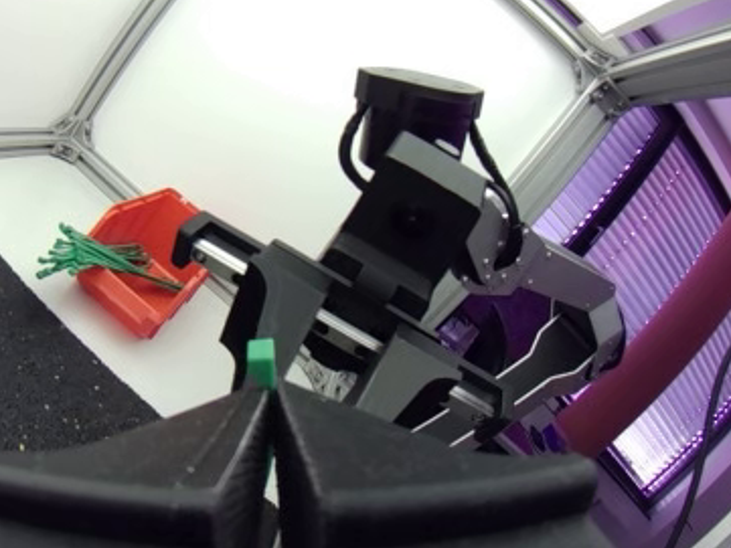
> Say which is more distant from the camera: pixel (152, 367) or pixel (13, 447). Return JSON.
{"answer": "pixel (152, 367)"}
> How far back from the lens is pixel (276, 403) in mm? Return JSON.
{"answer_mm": 92}
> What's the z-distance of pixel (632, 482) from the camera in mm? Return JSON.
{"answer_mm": 2763}
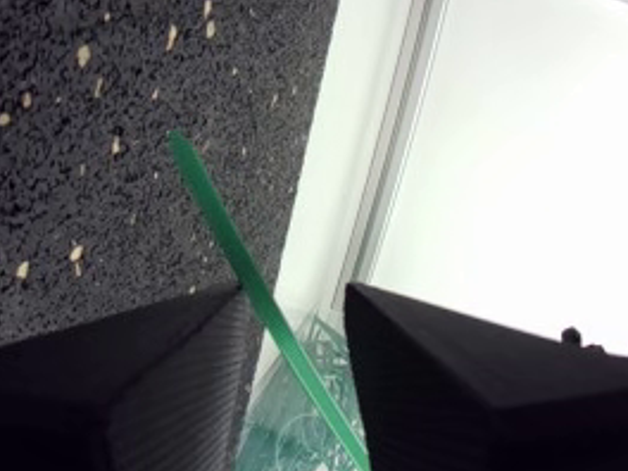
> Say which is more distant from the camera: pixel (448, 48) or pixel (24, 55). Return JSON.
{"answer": "pixel (448, 48)"}
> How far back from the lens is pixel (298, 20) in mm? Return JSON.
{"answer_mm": 240}
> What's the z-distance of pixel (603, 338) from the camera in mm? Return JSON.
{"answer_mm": 710}
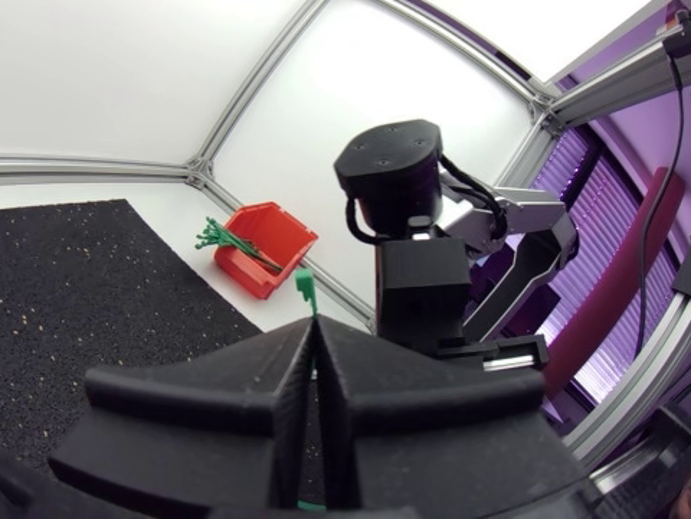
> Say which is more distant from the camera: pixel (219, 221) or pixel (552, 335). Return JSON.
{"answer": "pixel (552, 335)"}
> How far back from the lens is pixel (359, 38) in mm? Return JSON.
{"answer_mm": 748}
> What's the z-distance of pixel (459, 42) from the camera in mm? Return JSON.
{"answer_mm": 688}
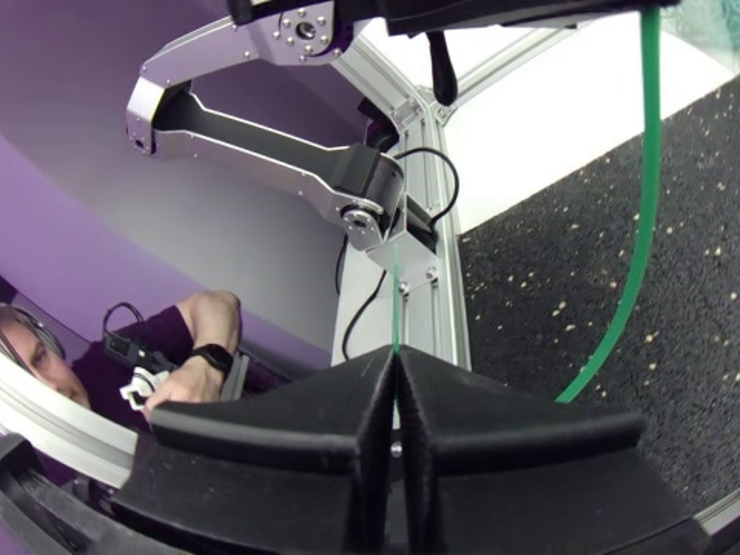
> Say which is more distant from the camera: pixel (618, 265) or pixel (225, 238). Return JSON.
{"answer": "pixel (225, 238)"}
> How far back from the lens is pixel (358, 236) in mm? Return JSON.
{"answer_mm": 364}
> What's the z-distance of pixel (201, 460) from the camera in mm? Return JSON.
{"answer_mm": 40}
